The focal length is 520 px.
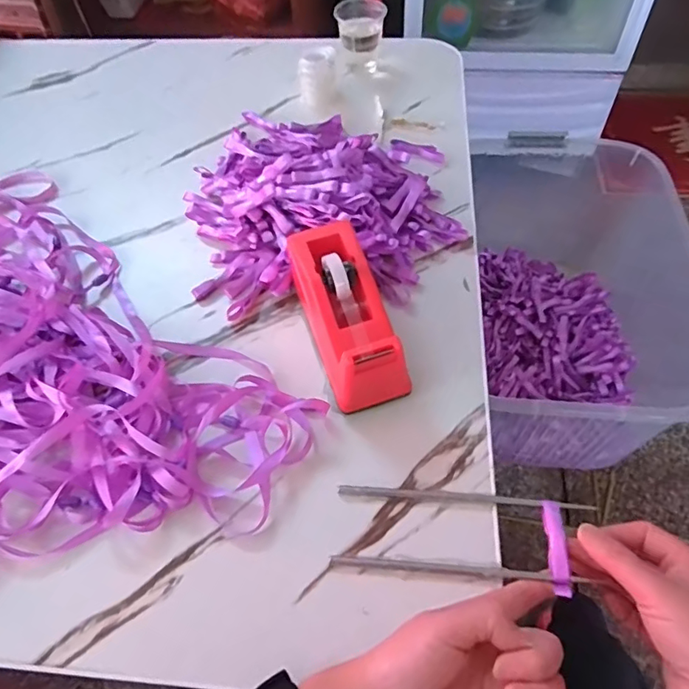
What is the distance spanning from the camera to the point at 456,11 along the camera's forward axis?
136.1cm

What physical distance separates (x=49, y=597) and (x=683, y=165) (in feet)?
6.833

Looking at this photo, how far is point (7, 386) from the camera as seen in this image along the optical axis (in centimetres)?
43.1

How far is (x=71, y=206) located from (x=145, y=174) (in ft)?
0.301

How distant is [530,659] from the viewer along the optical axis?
272 mm

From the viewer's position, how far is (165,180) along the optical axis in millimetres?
618

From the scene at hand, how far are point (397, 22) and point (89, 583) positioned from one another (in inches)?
65.21

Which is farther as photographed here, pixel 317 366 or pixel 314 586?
pixel 317 366

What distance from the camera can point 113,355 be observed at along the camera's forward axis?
0.438 meters

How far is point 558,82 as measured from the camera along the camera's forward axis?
1.451 meters

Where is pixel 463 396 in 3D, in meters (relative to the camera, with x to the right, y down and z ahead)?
(0.098, 0.043, 0.424)

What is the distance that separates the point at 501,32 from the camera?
4.791 feet

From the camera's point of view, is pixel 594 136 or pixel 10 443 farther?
pixel 594 136

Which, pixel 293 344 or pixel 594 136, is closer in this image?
pixel 293 344

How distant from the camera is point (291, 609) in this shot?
341 millimetres

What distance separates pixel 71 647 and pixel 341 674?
18.2 centimetres

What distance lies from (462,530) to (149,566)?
220mm

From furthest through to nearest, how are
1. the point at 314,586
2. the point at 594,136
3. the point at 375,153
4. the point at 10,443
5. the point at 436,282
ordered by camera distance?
the point at 594,136 > the point at 375,153 > the point at 436,282 > the point at 10,443 > the point at 314,586

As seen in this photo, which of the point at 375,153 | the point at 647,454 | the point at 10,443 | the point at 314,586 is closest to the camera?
the point at 314,586

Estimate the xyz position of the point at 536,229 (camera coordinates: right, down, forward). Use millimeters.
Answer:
(637, -383, 1711)

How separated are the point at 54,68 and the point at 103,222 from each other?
0.335 m

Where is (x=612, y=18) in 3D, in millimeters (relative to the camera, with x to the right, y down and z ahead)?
(708, -862, 1362)

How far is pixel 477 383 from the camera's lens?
0.430m
